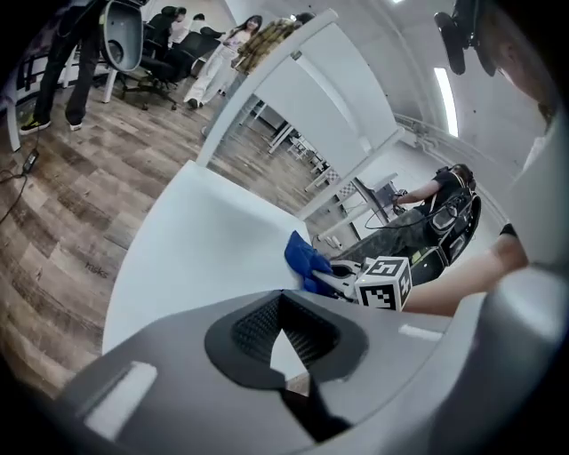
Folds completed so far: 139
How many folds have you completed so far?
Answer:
139 folds
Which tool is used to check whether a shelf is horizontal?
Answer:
A spirit level
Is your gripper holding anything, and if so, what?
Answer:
I can't see anything clearly held in my gripper.
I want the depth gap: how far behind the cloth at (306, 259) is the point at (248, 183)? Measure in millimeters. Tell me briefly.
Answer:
The point at (248, 183) sits 909 mm further back.
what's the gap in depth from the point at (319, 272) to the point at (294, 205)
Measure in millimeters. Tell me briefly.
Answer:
Just about 1351 mm.
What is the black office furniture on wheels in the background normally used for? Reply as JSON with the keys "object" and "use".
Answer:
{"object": "office chair", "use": "sitting on"}
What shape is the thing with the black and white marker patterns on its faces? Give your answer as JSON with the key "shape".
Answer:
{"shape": "cube"}
